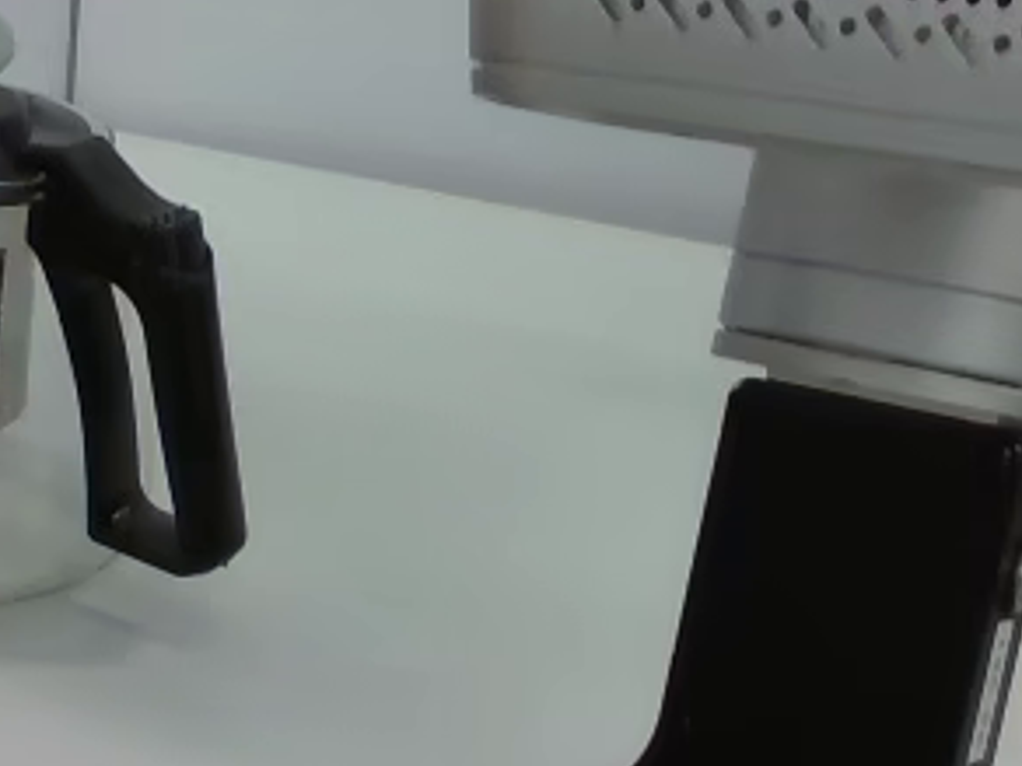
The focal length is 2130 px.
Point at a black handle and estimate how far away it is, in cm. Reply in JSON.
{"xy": [106, 232], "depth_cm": 50.0}
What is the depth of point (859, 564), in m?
0.28
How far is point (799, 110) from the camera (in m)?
0.26
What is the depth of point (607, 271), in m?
0.83
